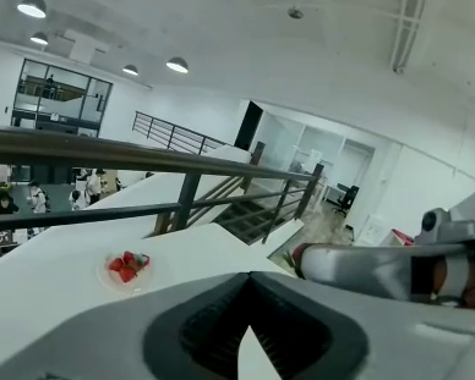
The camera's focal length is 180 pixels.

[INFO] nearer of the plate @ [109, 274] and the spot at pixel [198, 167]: the plate @ [109, 274]
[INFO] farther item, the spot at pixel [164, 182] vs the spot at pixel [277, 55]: the spot at pixel [277, 55]
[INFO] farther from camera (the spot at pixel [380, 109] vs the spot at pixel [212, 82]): the spot at pixel [212, 82]
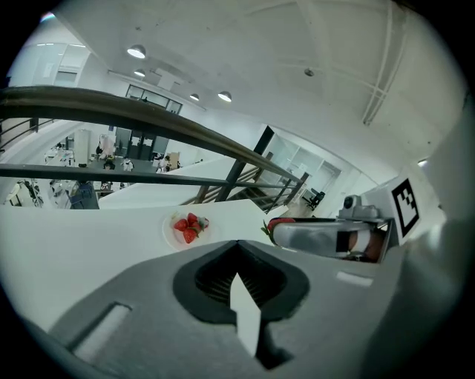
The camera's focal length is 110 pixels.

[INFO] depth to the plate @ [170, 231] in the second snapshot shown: 0.25 metres
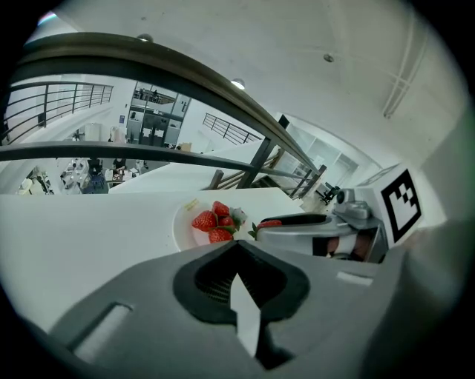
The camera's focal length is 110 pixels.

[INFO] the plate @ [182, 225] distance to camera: 0.16 metres
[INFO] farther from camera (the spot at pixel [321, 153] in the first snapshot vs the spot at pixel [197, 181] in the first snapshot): the spot at pixel [321, 153] in the first snapshot
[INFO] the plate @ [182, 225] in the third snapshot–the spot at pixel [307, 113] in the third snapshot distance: 4.14 metres
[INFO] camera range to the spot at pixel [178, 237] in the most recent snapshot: 0.15 metres
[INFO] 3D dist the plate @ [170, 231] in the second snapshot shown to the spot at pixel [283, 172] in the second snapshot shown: 1.11 metres
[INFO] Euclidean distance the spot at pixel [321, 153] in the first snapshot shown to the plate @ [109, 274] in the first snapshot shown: 5.66 metres
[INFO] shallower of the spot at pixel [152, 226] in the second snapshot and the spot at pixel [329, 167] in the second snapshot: the spot at pixel [152, 226] in the second snapshot
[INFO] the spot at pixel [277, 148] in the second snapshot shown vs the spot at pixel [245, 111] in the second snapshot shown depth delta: 1.24 metres
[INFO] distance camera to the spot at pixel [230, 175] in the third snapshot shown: 2.83 metres
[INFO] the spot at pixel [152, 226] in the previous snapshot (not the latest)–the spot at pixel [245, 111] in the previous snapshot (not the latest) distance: 4.96 metres
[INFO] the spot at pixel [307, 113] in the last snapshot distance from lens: 2.74 metres
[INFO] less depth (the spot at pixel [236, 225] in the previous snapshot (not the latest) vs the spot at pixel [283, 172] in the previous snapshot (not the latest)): the spot at pixel [236, 225] in the previous snapshot (not the latest)
